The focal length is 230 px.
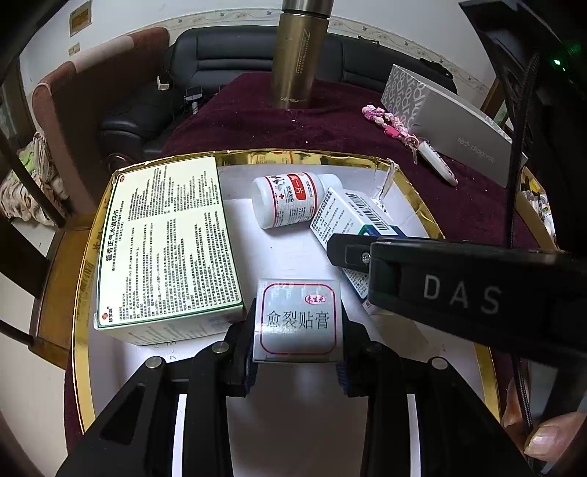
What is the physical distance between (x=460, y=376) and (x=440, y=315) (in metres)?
0.043

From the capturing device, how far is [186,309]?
80mm

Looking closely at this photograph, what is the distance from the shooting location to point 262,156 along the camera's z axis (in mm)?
150

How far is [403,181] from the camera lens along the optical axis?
0.170 m

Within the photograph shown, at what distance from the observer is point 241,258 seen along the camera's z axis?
14.3 centimetres

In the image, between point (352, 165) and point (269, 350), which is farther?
point (352, 165)

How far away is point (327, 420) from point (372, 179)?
187 mm

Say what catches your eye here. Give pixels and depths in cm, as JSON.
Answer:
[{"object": "large green-edged box", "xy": [165, 239], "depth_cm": 9.3}, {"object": "small silver plaster box", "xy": [298, 319], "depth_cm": 7.5}, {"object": "gold flask", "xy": [299, 55], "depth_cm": 21.5}, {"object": "grey carton", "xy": [448, 128], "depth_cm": 25.2}, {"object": "gold-rimmed white tray", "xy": [422, 206], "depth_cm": 15.5}, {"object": "white pill bottle", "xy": [290, 198], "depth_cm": 13.6}]

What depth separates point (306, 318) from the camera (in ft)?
0.247

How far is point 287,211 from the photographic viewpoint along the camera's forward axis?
13.9 centimetres

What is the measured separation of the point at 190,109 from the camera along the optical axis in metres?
0.851

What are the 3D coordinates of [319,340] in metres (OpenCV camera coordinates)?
(0.009, 0.032, 0.072)

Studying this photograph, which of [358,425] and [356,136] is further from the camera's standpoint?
[356,136]

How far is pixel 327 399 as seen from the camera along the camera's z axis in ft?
0.347

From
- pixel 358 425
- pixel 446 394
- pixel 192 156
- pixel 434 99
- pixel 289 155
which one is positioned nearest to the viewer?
pixel 446 394

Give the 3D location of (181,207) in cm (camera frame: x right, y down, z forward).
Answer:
(-5.8, -2.1, 10.4)

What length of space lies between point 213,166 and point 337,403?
0.518 feet

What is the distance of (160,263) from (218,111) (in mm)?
244
